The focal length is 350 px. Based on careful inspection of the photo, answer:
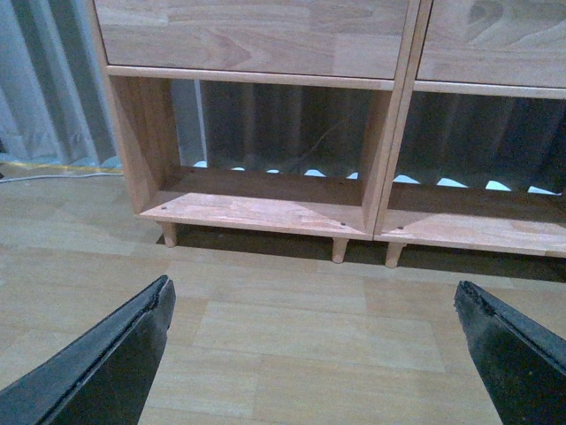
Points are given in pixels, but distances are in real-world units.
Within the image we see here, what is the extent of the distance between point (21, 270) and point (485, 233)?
1.155 metres

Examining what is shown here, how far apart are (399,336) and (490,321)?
2.335ft

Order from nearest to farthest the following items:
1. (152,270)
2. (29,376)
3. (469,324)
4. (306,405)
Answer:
(29,376) → (469,324) → (306,405) → (152,270)

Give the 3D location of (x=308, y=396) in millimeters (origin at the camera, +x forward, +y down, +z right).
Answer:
(621, 315, 45)

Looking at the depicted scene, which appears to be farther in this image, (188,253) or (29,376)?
(188,253)

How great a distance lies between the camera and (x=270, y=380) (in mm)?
644

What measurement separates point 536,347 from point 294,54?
0.658 metres

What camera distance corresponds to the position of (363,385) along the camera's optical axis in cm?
64.0

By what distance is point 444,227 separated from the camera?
2.918ft

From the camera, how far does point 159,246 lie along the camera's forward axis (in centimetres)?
94.3

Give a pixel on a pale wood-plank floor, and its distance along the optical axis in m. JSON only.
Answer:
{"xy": [292, 328], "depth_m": 0.742}

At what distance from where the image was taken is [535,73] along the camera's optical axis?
60.9 cm

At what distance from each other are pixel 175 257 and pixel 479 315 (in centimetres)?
88.7

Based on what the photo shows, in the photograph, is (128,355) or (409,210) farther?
(409,210)

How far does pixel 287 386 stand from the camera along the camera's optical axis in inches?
24.95

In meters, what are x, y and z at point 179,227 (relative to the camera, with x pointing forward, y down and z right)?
(1.030, 0.028, -0.302)

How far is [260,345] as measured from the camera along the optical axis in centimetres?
70.5

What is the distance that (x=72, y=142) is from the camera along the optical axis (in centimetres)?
122.4
